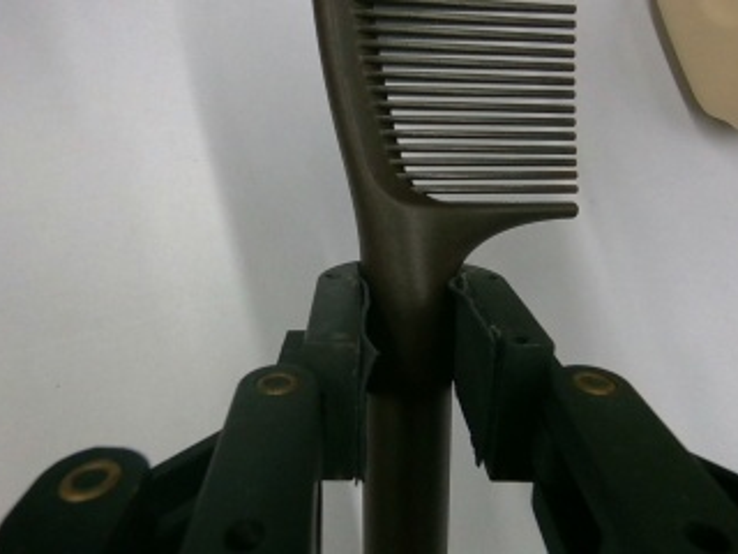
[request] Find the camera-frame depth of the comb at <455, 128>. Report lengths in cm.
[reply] 9.4 cm.
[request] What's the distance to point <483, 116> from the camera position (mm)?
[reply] 95 mm.
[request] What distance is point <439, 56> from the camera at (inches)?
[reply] 3.7 in.
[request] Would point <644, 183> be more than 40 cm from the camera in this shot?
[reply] No.
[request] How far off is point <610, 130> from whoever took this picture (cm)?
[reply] 17.5 cm.
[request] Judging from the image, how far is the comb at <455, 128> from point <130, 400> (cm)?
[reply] 12.5 cm.
